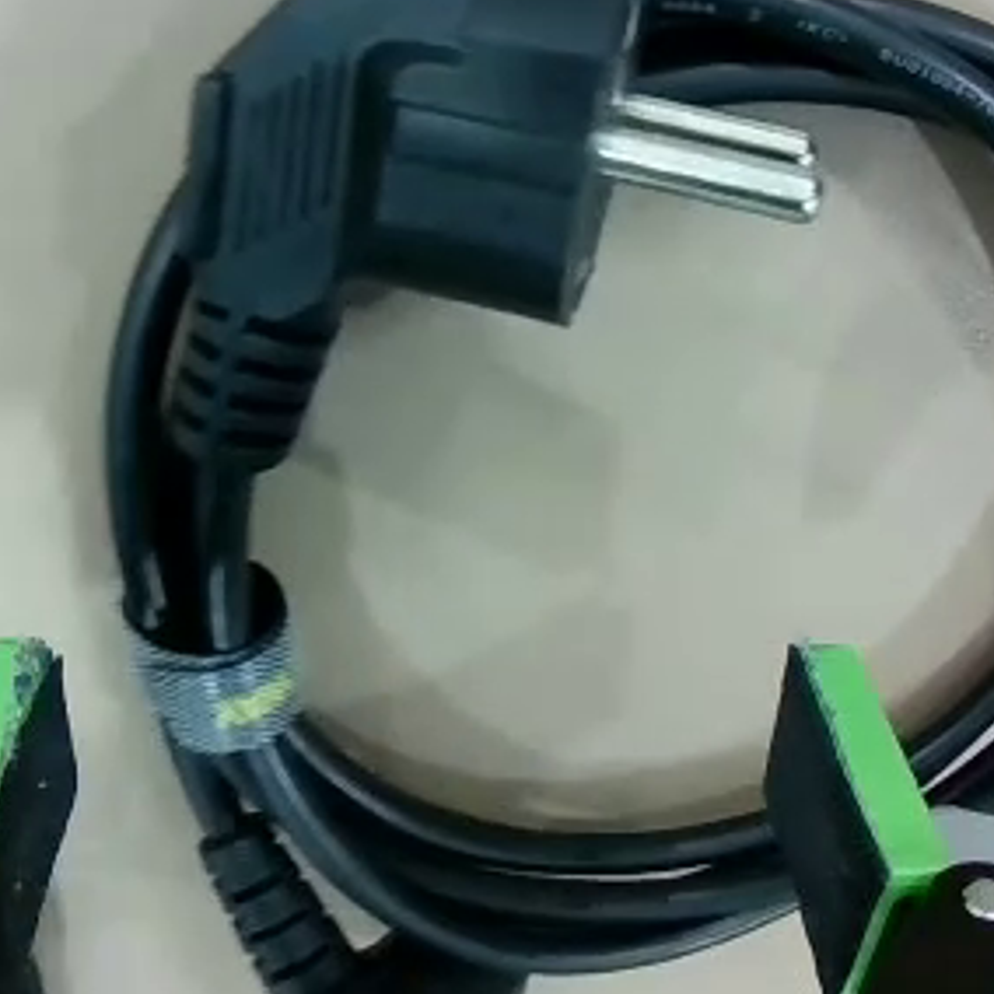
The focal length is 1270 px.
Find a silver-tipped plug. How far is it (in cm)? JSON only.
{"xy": [659, 145], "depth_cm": 9.7}
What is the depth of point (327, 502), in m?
0.16
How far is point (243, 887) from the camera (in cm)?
15.6
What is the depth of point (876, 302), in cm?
14.8
